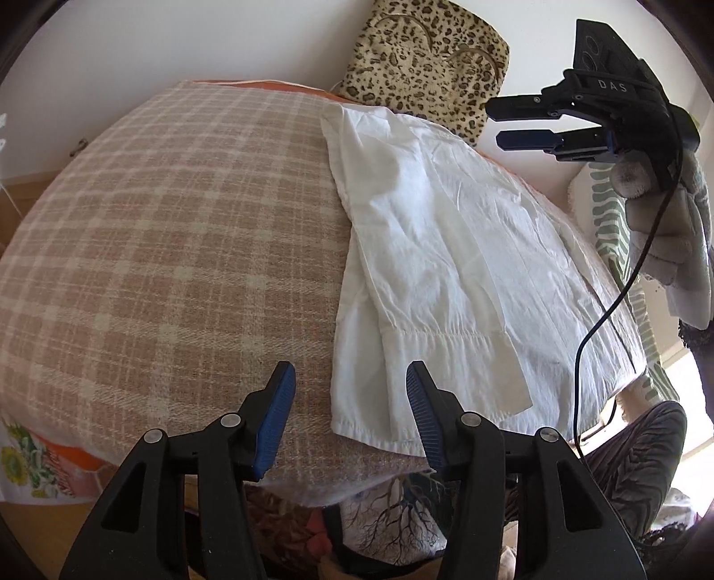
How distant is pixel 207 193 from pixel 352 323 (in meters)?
0.15

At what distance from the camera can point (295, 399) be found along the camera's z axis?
0.13m

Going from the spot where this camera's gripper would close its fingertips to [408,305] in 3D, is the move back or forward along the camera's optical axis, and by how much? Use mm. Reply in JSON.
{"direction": "forward", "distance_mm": 42}

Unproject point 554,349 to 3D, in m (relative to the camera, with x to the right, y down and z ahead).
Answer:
(0.195, 0.051, 0.207)

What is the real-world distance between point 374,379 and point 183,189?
0.20 metres

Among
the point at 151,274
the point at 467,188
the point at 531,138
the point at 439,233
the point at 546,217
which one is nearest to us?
the point at 151,274

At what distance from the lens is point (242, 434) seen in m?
0.07

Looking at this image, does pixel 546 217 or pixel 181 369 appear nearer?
pixel 181 369

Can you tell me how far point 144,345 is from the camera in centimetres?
11.2

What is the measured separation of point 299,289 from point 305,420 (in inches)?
3.03

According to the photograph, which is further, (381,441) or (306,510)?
(306,510)

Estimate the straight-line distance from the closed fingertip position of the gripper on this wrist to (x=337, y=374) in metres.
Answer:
0.009

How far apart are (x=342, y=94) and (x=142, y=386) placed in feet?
2.01

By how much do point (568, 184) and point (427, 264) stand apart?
3.328 ft

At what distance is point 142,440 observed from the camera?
0.06 m

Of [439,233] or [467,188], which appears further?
[467,188]

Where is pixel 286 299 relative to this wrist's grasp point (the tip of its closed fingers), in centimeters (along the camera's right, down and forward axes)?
(-3.7, -3.3, 2.6)

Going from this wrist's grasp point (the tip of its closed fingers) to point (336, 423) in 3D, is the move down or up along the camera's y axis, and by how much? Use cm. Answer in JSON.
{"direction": "down", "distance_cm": 2.5}

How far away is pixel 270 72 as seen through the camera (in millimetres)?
461

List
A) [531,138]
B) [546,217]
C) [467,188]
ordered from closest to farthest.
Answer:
[531,138], [467,188], [546,217]

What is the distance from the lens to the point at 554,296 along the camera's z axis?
0.27 metres

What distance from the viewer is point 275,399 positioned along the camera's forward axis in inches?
3.42

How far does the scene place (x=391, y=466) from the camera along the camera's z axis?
12.1 centimetres

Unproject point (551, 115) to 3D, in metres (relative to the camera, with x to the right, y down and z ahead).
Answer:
(0.125, -0.114, 0.108)

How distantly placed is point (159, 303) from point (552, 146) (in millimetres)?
296

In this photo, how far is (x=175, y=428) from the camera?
9.7 centimetres

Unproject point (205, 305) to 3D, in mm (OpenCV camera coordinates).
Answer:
(-81, 5, 137)
